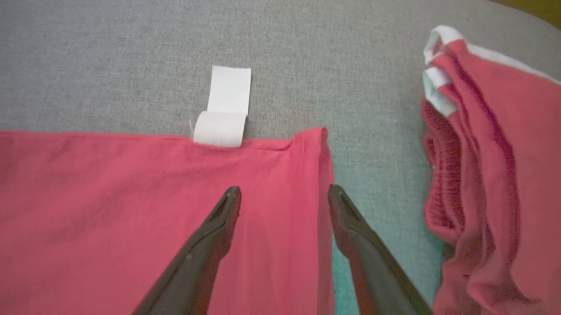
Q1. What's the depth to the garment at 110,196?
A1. 11.7 cm.

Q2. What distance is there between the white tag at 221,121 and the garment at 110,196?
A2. 7.4 cm.

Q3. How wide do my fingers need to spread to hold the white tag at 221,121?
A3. 2.5 cm.

